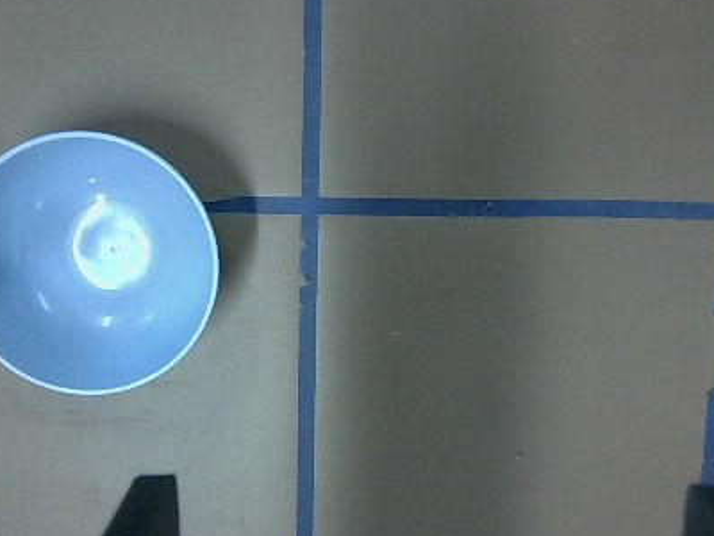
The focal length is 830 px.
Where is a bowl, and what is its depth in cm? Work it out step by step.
Position in the image: (83, 249)
Edge pixels: (84, 133), (84, 393)
Apparent span = 393 - 133 = 260 px
Real span ≈ 13.5 cm
Distance from the camera = focal length * real span / apparent span = 830 * 13.5 / 260 = 43.1 cm
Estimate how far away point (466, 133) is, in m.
0.462
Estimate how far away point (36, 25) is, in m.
0.455
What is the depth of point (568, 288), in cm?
47.4
